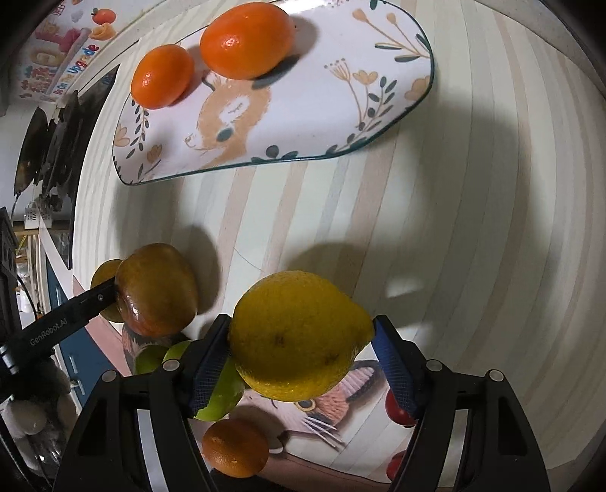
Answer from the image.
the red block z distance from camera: no red block in this image
